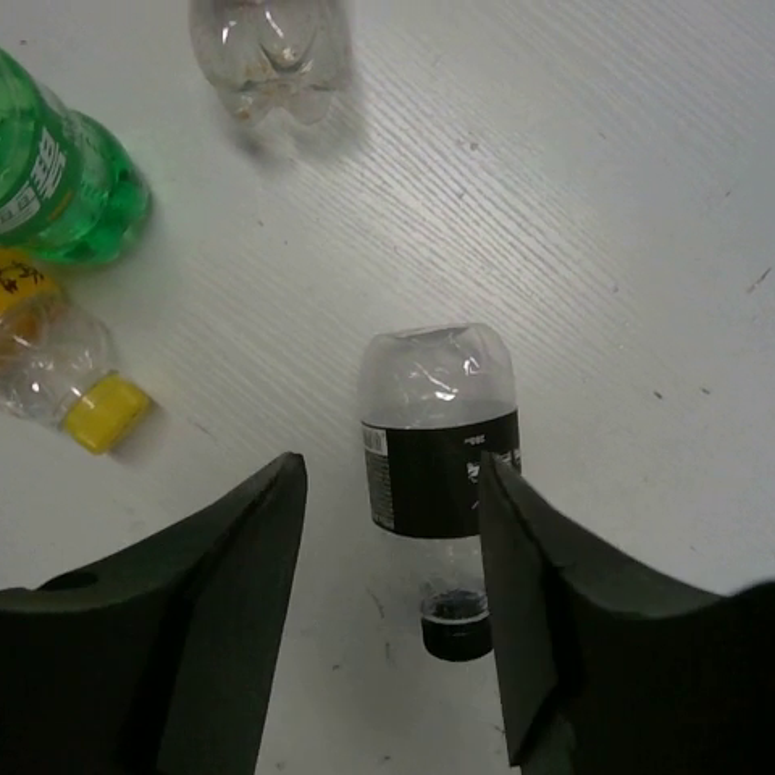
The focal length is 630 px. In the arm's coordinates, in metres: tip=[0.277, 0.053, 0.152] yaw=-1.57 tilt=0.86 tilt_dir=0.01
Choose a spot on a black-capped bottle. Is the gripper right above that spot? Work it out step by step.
Black-capped bottle: at (436, 428)
Going straight down, the gripper lands at: (400, 435)
Error right in the image ≈ 0.013 m
Error up in the image ≈ 0.003 m
Image right, in the arm's axes = (cos(yaw), sin(yaw)) = (cos(-1.57), sin(-1.57)) = (0.001, -1.000)
Image up, in the arm's axes = (-sin(yaw), cos(yaw)) = (1.000, 0.001)
Move = error right × image right + error up × image up = 0.013 × (0.001, -1.000) + 0.003 × (1.000, 0.001) = (0.003, -0.013) m
Goal = tip + move = (0.277, 0.053) + (0.003, -0.013) = (0.280, 0.040) m
Distance to move = √(0.003² + (-0.013)²) = 0.013 m
Lined up (within 0.02 m)? 0.013 < 0.02, so yes
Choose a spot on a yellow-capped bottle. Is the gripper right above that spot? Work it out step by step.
Yellow-capped bottle: at (13, 339)
Going straight down, the gripper lands at: (400, 435)
Error right in the image ≈ -0.154 m
Error up in the image ≈ 0.034 m
Image right, in the arm's axes = (cos(yaw), sin(yaw)) = (cos(-1.57), sin(-1.57)) = (0.001, -1.000)
Image up, in the arm's axes = (-sin(yaw), cos(yaw)) = (1.000, 0.001)
Move = error right × image right + error up × image up = -0.154 × (0.001, -1.000) + 0.034 × (1.000, 0.001) = (0.034, 0.154) m
Goal = tip + move = (0.277, 0.053) + (0.034, 0.154) = (0.311, 0.207) m
Distance to move = √(0.034² + 0.154²) = 0.158 m
Lined up (within 0.02 m)? 0.158 ≥ 0.02, so no
